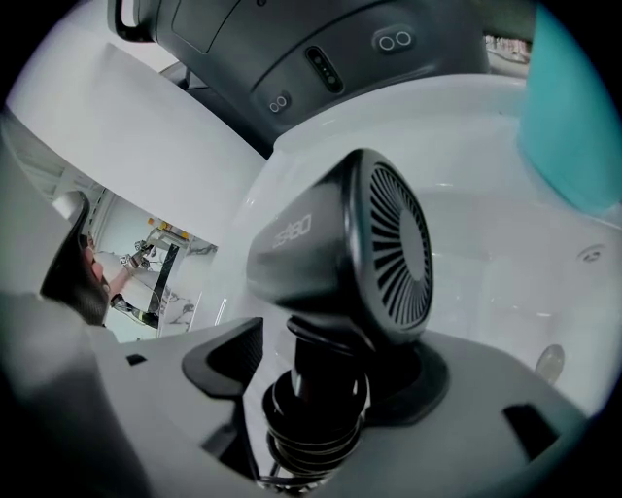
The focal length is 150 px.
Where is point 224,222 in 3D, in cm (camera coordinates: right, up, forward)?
(-18.3, 5.2, 28.5)

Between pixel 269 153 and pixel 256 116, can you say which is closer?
pixel 256 116

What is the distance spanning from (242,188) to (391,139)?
29.8 centimetres

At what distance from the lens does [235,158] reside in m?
0.273

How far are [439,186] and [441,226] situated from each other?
0.031 m

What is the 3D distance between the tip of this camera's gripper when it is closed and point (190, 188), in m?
0.299

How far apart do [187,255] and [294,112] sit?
45.6 centimetres

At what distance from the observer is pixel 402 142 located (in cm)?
10.0

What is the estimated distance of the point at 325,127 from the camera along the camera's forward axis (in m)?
0.143

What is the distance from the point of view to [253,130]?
29.9 cm

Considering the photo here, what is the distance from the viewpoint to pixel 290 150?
0.183 meters

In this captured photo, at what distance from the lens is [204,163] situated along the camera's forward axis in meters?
0.230

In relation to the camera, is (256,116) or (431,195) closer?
(431,195)

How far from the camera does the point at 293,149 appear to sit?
0.588 feet

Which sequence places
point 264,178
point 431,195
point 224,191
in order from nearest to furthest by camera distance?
1. point 431,195
2. point 264,178
3. point 224,191

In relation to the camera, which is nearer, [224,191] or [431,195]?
[431,195]

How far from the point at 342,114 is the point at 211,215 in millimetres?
284

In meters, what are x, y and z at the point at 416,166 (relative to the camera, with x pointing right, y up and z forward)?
(0.085, 0.065, 0.095)

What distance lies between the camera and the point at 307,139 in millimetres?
163

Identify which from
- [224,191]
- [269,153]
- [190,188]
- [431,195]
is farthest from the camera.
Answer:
[269,153]

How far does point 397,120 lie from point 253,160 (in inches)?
12.06

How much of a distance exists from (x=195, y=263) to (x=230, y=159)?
1.024ft

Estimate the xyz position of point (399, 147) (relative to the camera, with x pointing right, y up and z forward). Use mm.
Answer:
(78, 87, 102)

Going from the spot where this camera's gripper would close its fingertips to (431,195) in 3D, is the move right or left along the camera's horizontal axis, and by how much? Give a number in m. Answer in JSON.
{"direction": "right", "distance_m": 0.102}

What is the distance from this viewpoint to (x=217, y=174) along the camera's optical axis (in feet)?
0.832

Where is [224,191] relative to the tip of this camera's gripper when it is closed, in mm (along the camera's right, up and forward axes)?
(-175, 170, 165)
